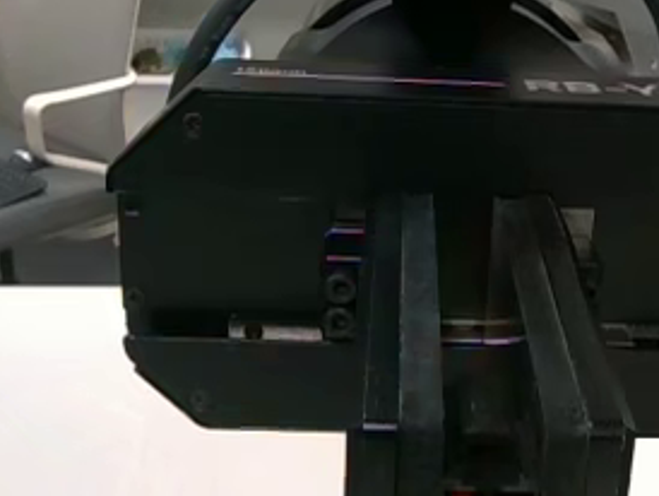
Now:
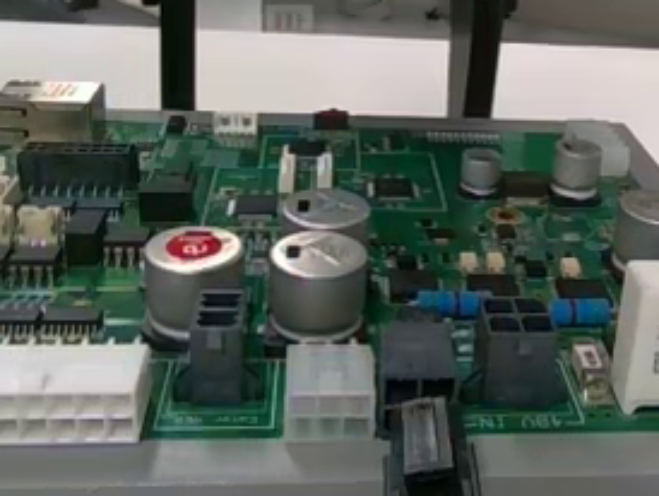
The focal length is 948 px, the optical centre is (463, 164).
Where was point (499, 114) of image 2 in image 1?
hidden
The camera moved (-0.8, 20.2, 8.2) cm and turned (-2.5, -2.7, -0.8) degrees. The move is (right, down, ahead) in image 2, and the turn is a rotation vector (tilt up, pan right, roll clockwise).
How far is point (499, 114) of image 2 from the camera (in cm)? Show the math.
Match in image 1: hidden, so can't triangulate
Estimated depth ~ 72.4 cm
